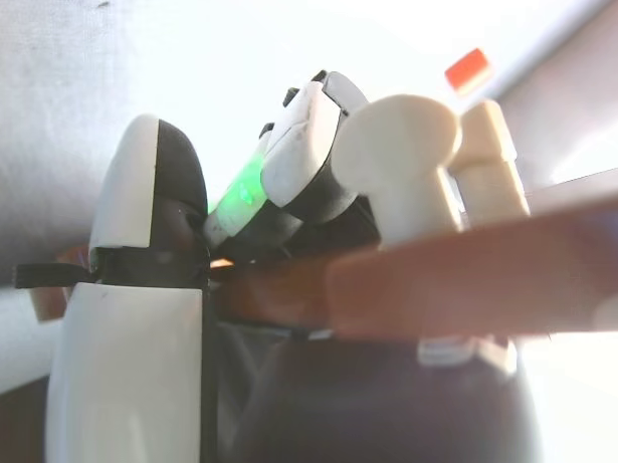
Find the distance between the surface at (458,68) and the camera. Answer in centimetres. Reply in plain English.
The surface at (458,68) has a depth from the camera of 24.1 centimetres.
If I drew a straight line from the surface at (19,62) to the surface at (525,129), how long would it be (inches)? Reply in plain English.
Between the surface at (19,62) and the surface at (525,129), the distance is 16.5 inches.
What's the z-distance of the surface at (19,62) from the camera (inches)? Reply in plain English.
The range from the camera to the surface at (19,62) is 4.1 inches.
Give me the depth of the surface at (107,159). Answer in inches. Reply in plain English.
In this image, the depth of the surface at (107,159) is roughly 6.5 inches.
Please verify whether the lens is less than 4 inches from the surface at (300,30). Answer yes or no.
no
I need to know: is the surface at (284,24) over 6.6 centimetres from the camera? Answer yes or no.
yes
